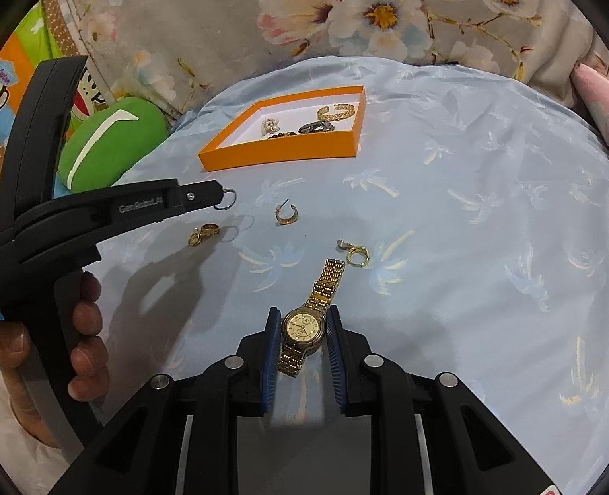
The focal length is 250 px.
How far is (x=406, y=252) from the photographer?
15.2 cm

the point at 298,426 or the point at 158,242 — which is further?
the point at 158,242

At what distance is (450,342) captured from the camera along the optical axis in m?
0.105

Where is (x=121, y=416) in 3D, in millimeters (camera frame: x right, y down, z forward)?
(-53, 48, 43)

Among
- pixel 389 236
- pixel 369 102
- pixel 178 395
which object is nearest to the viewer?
pixel 178 395

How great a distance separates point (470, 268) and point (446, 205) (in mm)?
62

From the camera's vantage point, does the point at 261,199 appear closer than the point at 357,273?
No

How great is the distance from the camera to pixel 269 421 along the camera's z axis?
0.100 meters

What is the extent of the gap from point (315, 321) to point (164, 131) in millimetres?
681

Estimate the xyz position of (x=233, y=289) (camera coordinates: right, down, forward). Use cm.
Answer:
(-5.0, 2.9, 16.5)

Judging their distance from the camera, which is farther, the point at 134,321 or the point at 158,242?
the point at 158,242

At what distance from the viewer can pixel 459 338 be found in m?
0.105

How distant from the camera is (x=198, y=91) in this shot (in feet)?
1.696

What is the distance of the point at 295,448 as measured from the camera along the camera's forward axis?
8.8 cm

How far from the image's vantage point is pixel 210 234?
21.0 cm

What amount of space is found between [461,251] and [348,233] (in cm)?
8.2

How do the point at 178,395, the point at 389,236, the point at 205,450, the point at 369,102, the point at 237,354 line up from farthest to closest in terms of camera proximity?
the point at 369,102, the point at 389,236, the point at 237,354, the point at 178,395, the point at 205,450

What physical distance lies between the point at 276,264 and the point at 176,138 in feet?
1.568

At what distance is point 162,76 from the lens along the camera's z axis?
0.460 metres

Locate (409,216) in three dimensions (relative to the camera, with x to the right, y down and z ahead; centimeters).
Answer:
(7.9, -2.4, 17.2)

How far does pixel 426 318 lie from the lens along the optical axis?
11.9 centimetres

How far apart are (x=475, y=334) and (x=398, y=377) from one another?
71 mm

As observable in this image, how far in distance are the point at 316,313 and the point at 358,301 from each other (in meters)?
0.028
